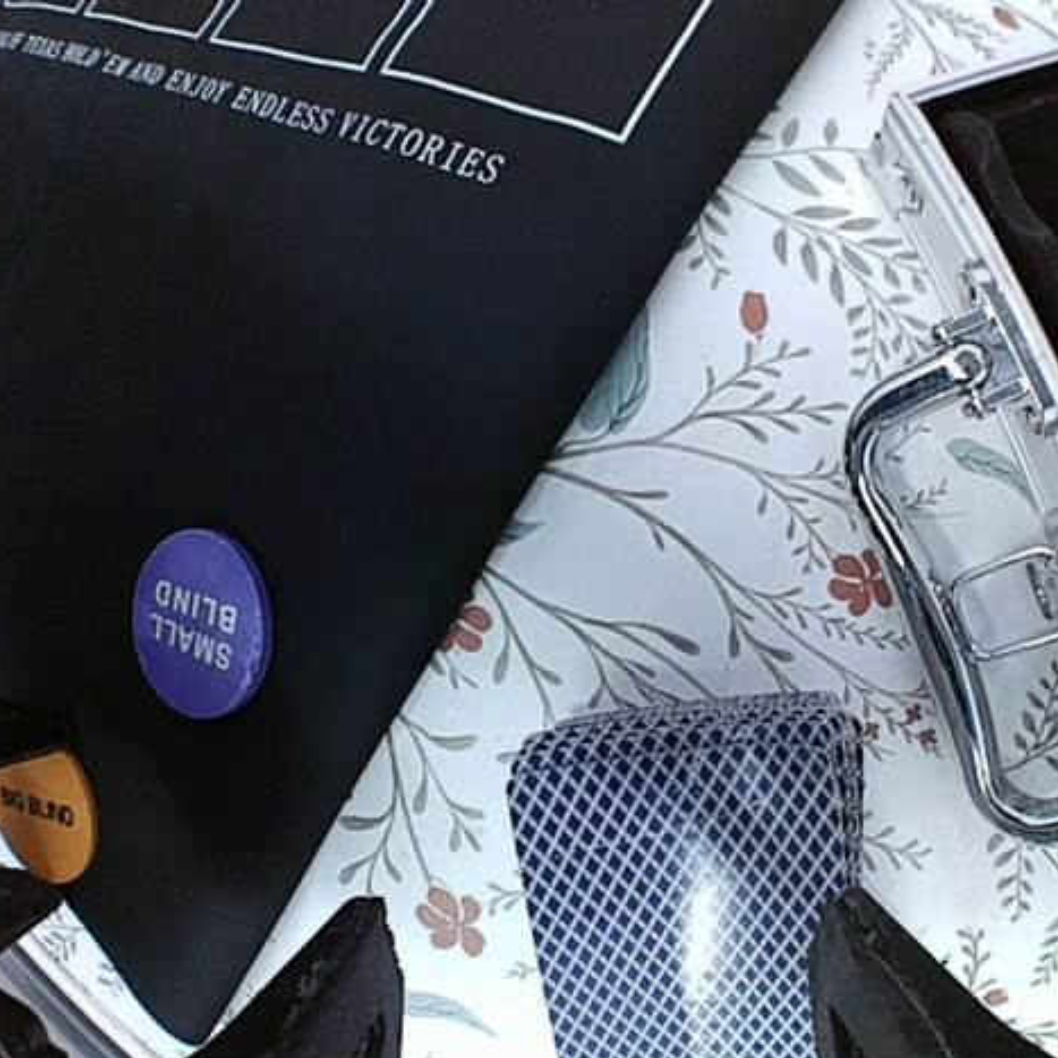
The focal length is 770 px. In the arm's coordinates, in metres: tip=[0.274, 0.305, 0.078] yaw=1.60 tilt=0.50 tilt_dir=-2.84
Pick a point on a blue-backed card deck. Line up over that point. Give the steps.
Blue-backed card deck: at (694, 884)
Going straight down, the gripper lands at: (636, 835)
Error right in the image ≈ 0.011 m
Error up in the image ≈ -0.009 m
Image right, in the arm's axes = (cos(yaw), sin(yaw)) = (cos(1.60), sin(1.60)) = (-0.029, 1.000)
Image up, in the arm's axes = (-sin(yaw), cos(yaw)) = (-1.000, -0.029)
Move = error right × image right + error up × image up = 0.011 × (-0.029, 1.000) + (-0.009) × (-1.000, -0.029) = (0.009, 0.011) m
New position = tip + move = (0.274, 0.305) + (0.009, 0.011) = (0.283, 0.316) m
Distance to move = √(0.009² + 0.011²) = 0.014 m
Lined up before the move (within 0.02 m)? 0.014 < 0.02, so yes
